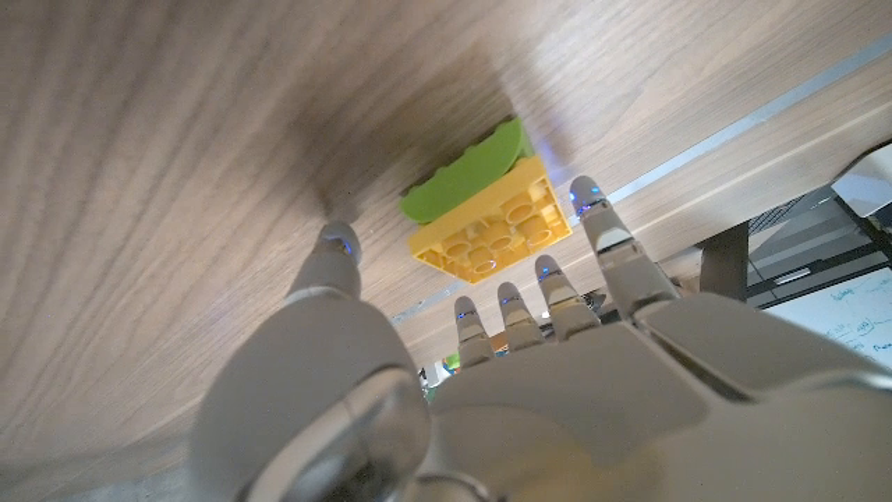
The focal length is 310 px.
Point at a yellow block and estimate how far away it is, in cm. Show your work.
Pixel: (506, 223)
Edges: (424, 262), (553, 192)
Apparent size = sqrt((553 - 424)**2 + (262 - 192)**2) = 147 px
Actual size ~ 6.4 cm
Distance = focal length * actual size / apparent size = 310 * 6.4 / 147 = 13.5 cm
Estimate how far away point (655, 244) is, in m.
0.357
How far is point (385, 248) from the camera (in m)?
0.190
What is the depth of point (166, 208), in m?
0.119
